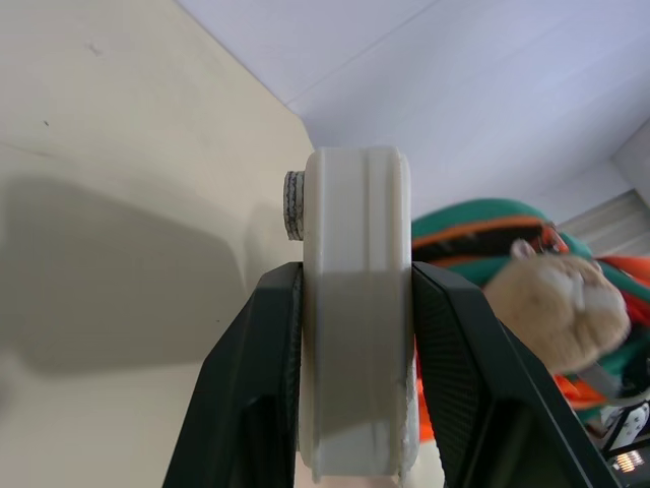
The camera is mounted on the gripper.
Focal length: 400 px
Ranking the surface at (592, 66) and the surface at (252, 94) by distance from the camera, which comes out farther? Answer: the surface at (592, 66)
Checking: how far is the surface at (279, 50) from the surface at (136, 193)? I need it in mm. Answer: 353 millimetres
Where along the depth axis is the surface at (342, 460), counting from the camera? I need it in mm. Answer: 89 millimetres
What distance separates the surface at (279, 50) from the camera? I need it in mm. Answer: 498 millimetres
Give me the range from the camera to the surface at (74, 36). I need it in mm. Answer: 231 millimetres
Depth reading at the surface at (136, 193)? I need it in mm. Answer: 222 millimetres
